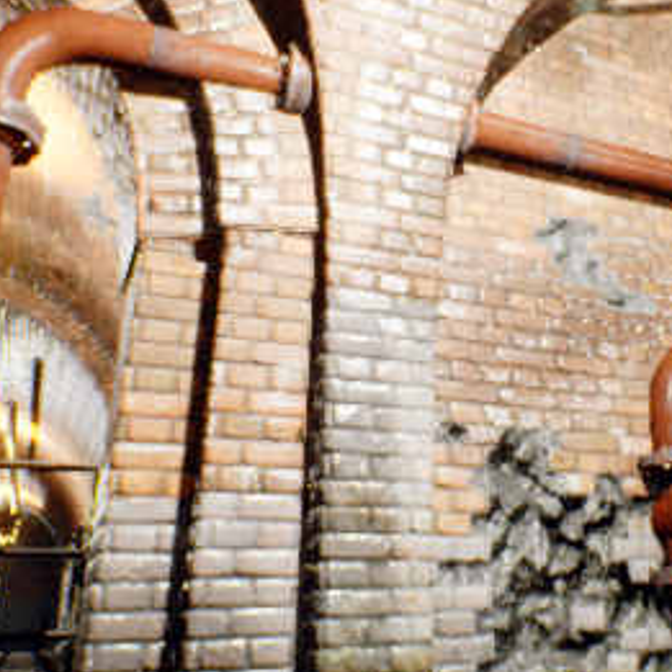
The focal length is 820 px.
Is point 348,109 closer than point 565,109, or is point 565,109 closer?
point 348,109

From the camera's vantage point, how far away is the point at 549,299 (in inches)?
152

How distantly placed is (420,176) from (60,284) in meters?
6.40

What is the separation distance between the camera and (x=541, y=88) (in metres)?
4.25

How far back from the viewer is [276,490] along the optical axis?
10.2ft

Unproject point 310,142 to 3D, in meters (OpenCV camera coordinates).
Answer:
(-0.09, -0.84, 3.54)

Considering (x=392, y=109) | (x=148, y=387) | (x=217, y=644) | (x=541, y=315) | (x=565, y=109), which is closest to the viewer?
(x=217, y=644)

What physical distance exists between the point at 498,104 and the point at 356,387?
71.7 inches

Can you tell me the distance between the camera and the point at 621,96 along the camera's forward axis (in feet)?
14.5

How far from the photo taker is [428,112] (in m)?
3.57

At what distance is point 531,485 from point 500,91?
2022mm

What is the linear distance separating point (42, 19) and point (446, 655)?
2.87 m

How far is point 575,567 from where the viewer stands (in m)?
3.49

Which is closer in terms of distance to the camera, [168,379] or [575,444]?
[168,379]

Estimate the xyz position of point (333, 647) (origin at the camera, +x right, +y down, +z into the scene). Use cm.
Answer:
(2, 104, 294)

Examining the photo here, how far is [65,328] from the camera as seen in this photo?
9676 millimetres

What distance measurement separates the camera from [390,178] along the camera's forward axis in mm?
3476

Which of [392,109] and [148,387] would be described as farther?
[392,109]

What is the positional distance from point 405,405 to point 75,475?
47.4 ft

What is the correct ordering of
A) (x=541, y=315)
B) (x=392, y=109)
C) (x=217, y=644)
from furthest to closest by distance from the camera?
1. (x=541, y=315)
2. (x=392, y=109)
3. (x=217, y=644)

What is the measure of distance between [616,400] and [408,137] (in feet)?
5.19

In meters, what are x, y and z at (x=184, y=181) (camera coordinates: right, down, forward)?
(-0.59, -0.65, 3.49)

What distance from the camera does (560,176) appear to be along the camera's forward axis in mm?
4104
